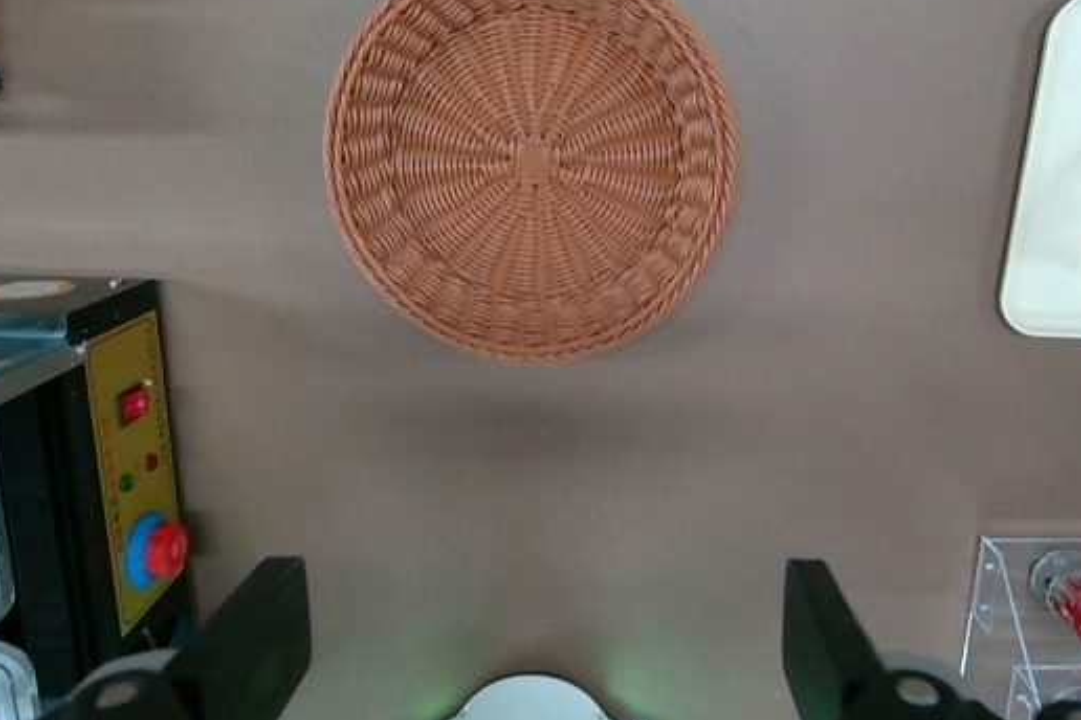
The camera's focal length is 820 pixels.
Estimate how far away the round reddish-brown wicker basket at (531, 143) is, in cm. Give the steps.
Physical size ≈ 28.9 cm
Edges: (325, 152), (736, 152)
Size in the image = 736 - 325 = 411 px
Distance = focal length · physical size / size in the image = 820 · 28.9 / 411 = 57.7 cm
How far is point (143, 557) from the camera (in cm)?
61.4
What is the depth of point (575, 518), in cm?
70.6
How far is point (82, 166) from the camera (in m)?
0.624
